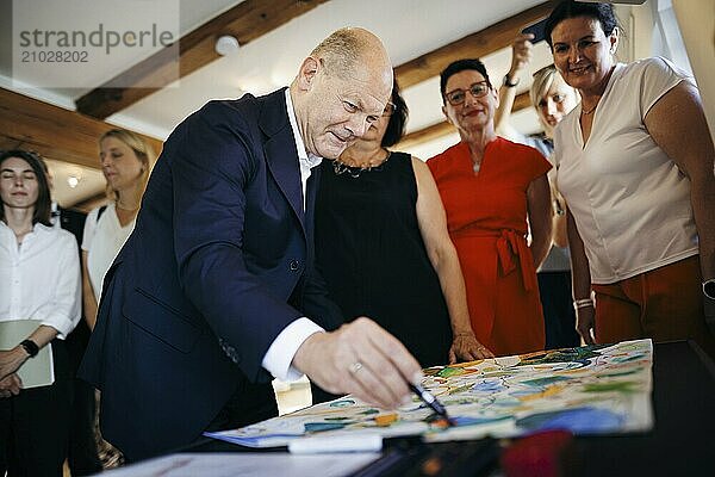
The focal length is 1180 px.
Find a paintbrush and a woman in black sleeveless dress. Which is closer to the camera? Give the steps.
Paintbrush: at (430, 401), depth ≈ 190.2 cm
Woman in black sleeveless dress: at (392, 245), depth ≈ 311.7 cm
Comparison: 190.2 < 311.7
Closer: paintbrush
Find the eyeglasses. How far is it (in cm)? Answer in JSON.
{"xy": [462, 93], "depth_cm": 352.3}
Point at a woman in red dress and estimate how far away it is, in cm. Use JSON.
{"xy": [492, 212], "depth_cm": 334.8}
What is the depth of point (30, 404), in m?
3.780
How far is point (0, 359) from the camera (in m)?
3.792
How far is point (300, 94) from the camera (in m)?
2.434
